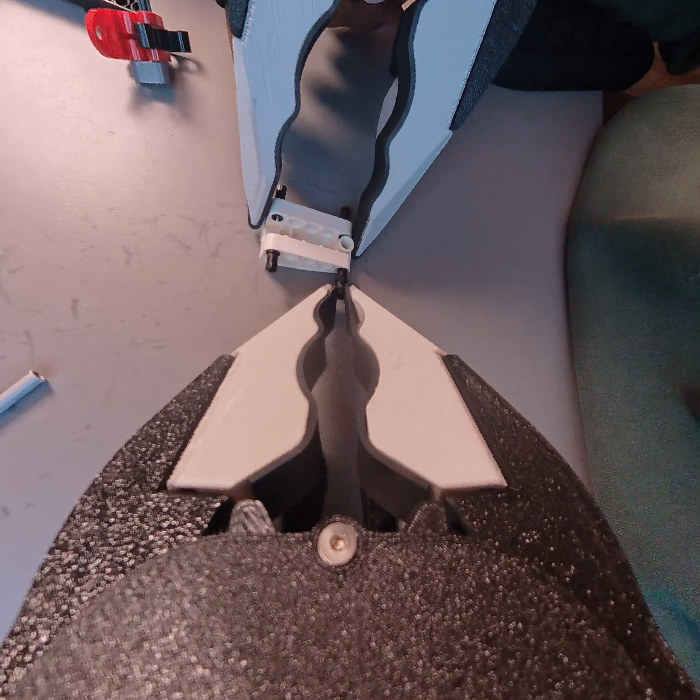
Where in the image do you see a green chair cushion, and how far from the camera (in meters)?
[664,316], 0.157 meters

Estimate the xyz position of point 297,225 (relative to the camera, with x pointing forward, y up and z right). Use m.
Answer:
(0.148, 0.056, -0.023)

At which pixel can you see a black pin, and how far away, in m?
(340,276), 0.153 m

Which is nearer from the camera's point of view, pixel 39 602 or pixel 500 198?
pixel 39 602

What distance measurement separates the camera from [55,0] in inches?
5.78

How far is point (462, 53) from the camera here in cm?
11.3

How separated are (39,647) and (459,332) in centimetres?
16.7

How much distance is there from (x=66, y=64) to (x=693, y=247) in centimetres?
29.1

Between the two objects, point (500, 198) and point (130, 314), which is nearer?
point (130, 314)

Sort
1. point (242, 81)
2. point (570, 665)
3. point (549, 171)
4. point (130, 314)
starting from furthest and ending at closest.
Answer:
point (549, 171), point (130, 314), point (242, 81), point (570, 665)

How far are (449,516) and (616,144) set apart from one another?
26.4 cm

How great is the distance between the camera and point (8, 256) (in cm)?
12.8

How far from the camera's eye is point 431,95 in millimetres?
119

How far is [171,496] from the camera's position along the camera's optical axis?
6.4cm

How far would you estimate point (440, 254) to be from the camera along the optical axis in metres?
0.180

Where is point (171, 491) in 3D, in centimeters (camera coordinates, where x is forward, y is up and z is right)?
(6.5, -2.6, -3.3)

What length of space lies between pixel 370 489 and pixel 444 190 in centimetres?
17.0

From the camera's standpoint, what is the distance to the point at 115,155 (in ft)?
0.472

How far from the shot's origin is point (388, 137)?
0.412 feet

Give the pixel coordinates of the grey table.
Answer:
[92,226]

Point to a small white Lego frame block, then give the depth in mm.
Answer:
(307, 242), 152 mm
